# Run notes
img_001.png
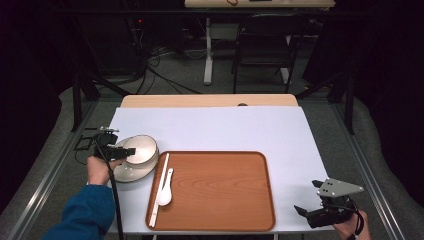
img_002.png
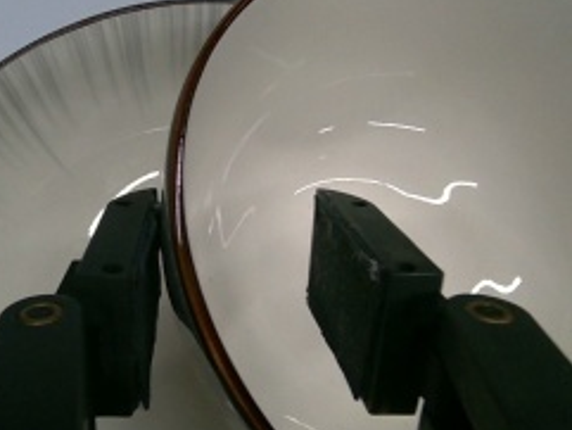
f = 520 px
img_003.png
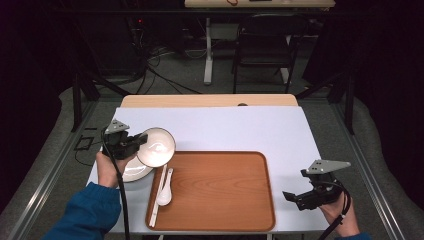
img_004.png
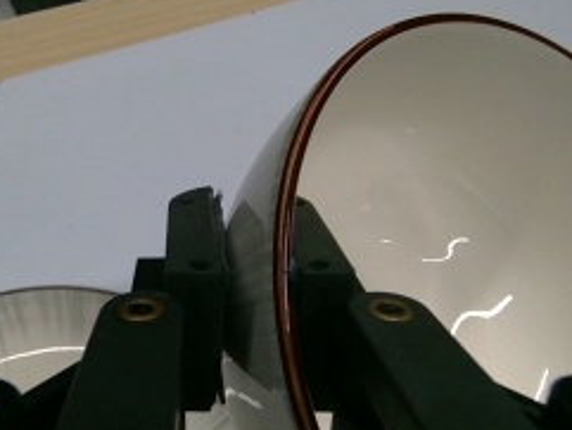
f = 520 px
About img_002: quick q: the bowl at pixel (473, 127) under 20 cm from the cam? yes
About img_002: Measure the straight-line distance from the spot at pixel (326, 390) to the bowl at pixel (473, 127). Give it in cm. ~8.0 cm
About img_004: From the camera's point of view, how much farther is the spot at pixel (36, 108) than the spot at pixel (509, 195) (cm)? ~15.2 cm
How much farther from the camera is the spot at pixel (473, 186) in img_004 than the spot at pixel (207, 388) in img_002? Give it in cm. 2.4 cm
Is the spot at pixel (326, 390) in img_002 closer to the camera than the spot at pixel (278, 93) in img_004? yes
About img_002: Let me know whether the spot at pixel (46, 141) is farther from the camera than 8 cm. yes
